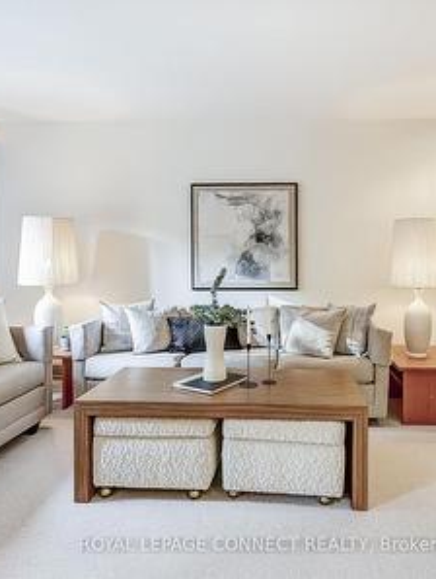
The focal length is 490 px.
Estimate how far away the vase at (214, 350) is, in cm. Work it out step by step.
Edge pixels: (214, 325), (214, 382)
Real size ~ 32.1 cm
Size in the image = 382 - 325 = 57 px
Distance = focal length * real size / size in the image = 490 * 32.1 / 57 = 275.9 cm
